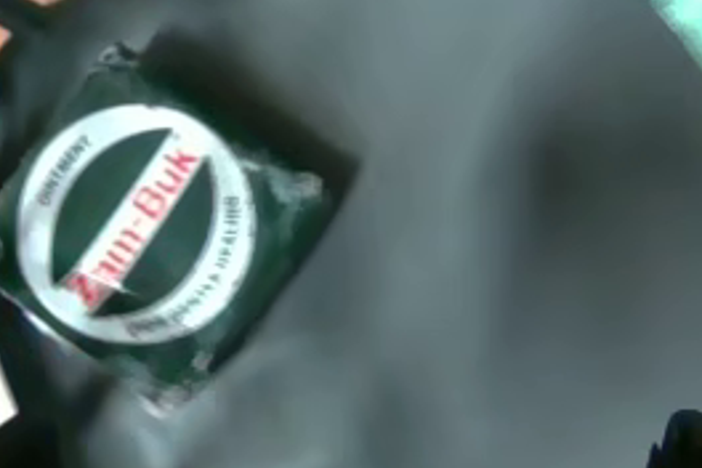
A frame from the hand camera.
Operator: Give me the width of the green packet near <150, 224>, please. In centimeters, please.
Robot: approx. 6.8 centimeters
